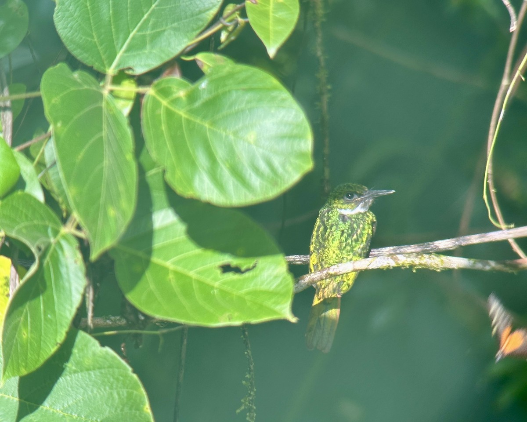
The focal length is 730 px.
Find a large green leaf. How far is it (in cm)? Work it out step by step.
Location: (91, 154)
Opposite edges: (66, 65), (115, 241)
Size in pixels = sqrt((115 - 66)^2 + (241 - 65)^2) = 183 px
Physical size ≈ 17.0 cm
Depth = focal length * physical size / size in pixels = 730 * 17.0 / 183 = 67.8 cm
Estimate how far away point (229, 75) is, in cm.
70.8
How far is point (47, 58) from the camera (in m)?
0.965
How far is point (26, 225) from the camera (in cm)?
72.0
